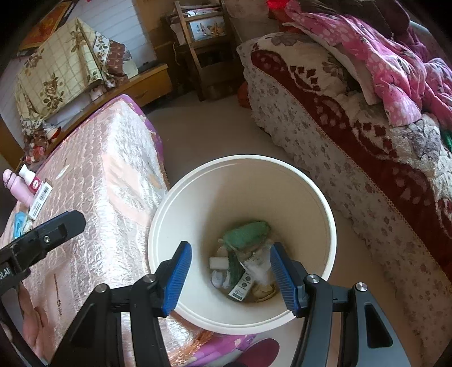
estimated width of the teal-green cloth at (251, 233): 5.3 centimetres
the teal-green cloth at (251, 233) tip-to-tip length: 11.6 centimetres
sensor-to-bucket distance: 34.3 centimetres
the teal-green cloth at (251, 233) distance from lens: 41.1 centimetres
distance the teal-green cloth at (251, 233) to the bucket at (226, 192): 13.2 centimetres
